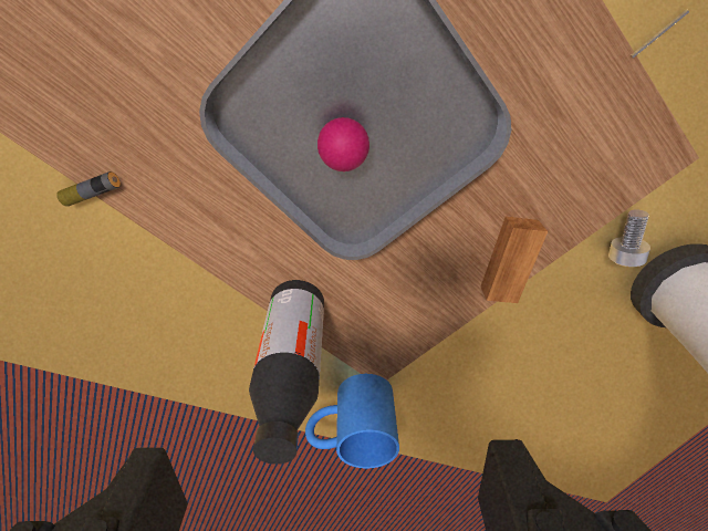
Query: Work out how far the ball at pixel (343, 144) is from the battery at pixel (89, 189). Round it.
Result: 0.22 meters
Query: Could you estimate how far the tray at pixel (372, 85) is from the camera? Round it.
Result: 0.32 meters
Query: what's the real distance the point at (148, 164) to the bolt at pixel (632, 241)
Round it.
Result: 0.42 meters
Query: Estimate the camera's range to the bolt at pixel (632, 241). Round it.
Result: 0.38 meters
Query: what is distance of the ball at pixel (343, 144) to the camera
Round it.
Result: 0.31 meters
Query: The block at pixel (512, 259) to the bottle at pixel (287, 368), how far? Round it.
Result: 0.22 meters
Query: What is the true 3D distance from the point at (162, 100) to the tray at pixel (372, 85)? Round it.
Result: 0.16 meters
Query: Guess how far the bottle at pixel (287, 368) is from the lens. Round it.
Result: 0.32 meters
